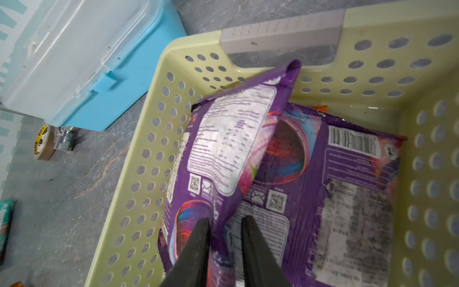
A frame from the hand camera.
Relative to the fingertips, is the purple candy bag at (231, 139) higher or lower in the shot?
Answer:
higher
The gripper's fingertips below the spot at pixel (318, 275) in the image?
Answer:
no
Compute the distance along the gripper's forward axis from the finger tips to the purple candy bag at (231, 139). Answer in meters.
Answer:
0.023 m
